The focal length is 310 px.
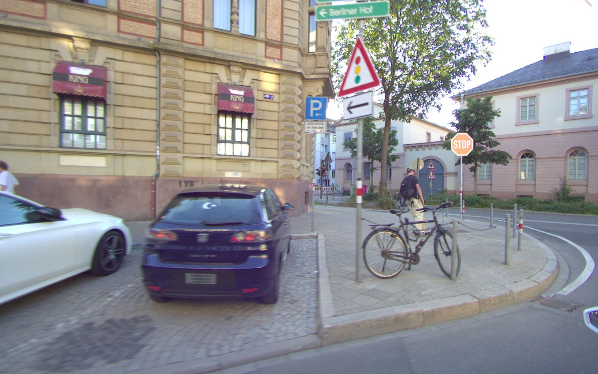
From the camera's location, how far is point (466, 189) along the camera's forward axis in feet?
92.5

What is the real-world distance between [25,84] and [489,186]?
30717mm

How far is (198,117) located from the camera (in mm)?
9929

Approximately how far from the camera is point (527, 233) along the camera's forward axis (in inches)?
343

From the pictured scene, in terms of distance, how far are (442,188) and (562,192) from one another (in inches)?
408

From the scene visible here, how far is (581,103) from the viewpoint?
75.1 ft

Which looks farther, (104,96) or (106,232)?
(104,96)

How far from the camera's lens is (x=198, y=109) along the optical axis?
32.7ft

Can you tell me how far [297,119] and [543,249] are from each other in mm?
8116

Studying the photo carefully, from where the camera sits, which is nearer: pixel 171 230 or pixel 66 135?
pixel 171 230

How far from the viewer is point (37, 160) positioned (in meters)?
8.44

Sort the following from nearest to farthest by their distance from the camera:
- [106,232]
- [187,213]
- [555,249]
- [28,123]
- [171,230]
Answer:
1. [171,230]
2. [187,213]
3. [106,232]
4. [555,249]
5. [28,123]

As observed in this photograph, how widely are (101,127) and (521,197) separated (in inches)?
985

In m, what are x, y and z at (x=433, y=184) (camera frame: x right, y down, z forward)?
(13.39, -0.41, 30.99)

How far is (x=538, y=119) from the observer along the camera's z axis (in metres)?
24.5

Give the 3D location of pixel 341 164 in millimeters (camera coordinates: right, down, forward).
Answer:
(5068, -2946, 38436)

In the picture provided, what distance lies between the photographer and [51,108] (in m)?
8.43

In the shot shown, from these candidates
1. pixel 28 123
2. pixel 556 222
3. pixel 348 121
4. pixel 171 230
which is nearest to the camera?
pixel 171 230

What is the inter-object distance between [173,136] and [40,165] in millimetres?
3523

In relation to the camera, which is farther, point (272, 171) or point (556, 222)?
point (556, 222)

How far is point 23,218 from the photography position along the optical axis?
11.5 ft

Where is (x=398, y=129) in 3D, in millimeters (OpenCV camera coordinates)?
(10479, -6155, 32960)

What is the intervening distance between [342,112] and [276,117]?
692 cm
